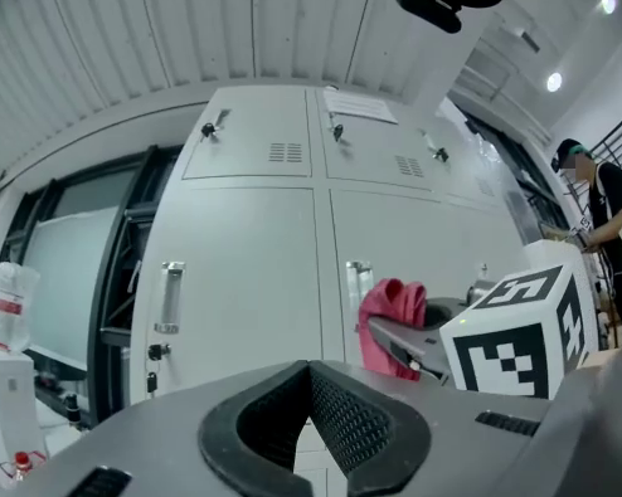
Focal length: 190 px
**Calculate the distance from the red cloth at (388, 298) to the surface at (471, 184). (in millimeters) Return JSON.**
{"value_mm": 514}

**Please compute the straight-line distance between the surface at (159, 273) and the surface at (171, 256). (in millimeters) Return JSON.**
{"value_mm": 35}

**How far is the red cloth at (388, 298) from where the picture was taken? (in millimeters) Return JSON.**
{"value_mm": 193}

**Need depth of the surface at (159, 273) from the camera. (in millimeters) Return JSON.**
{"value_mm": 250}

